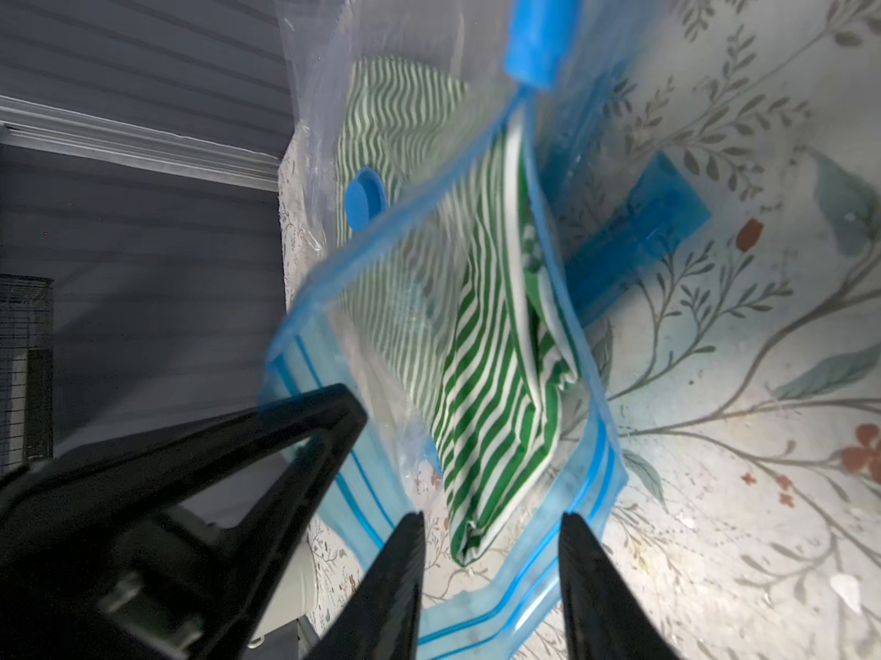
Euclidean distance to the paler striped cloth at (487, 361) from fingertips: 85 mm
